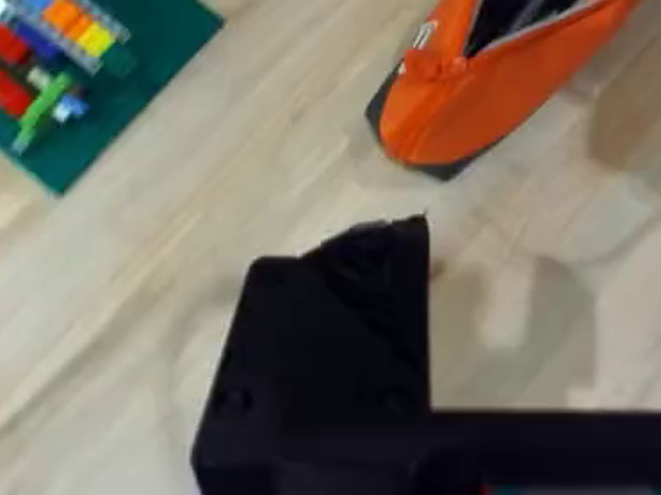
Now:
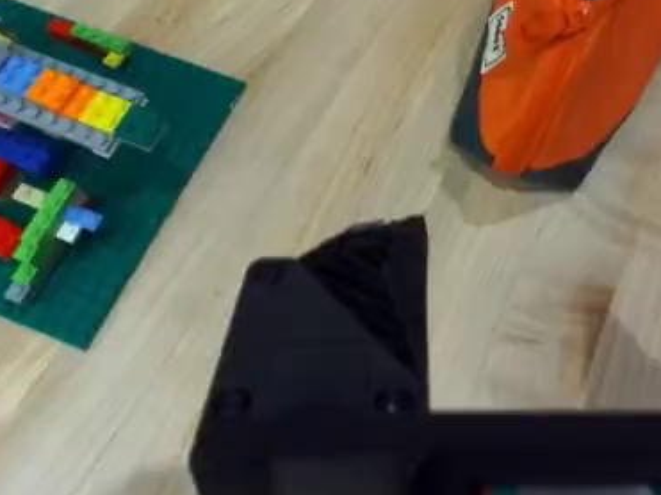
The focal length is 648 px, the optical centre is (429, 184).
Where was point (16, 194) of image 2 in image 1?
[31, 74]
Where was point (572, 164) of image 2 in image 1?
[438, 166]
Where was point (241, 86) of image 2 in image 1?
[221, 22]
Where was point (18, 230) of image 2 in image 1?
[28, 101]
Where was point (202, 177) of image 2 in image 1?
[172, 90]
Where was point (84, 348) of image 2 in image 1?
[59, 195]
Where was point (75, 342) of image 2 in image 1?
[54, 189]
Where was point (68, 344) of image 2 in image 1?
[49, 189]
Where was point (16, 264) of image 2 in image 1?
[21, 127]
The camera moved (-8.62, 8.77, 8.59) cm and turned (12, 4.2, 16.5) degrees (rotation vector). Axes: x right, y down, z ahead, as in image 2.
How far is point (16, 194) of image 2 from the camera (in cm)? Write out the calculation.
Same point in image 1: (31, 74)
Lens distortion: small
With the camera's turn undone = (31, 74) rotated by (-12, -4.2, -16.5) degrees = (-36, 338)
Disparity in y = 338 − 194 = 144 px
Pixels from centre = 338 − 184 = 154 px
Depth = (focal length × move down − pixels from centre × move ahead) ÷ disparity = (648 × 8.77 − 154 × 8.59) ÷ 144 = (5682.96 − 1322.86) ÷ 144 = 4360.1 ÷ 144 = 30.3 cm
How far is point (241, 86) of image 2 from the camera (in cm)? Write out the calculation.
Same point in image 1: (221, 22)
Lens distortion: small
With the camera's turn undone = (221, 22) rotated by (-12, -4.2, -16.5) degrees = (154, 229)
Disparity in y = 229 − 86 = 143 px
Pixels from centre = 229 − 184 = 45 px
Depth = (focal length × move down − pixels from centre × move ahead) ÷ disparity = (648 × 8.77 − 45 × 8.59) ÷ 143 = (5682.96 − 386.55) ÷ 143 = 5296.41 ÷ 143 = 37.0 cm
